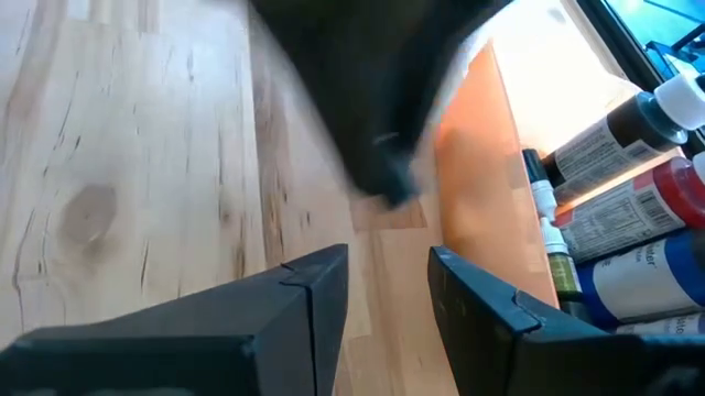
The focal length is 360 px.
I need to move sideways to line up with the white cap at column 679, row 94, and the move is 13.4 centimetres to the right.
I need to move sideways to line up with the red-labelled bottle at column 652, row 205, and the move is 11.8 centimetres to the right.
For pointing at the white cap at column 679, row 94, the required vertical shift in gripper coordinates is up.
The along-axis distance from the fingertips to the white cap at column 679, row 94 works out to 7.1 centimetres.
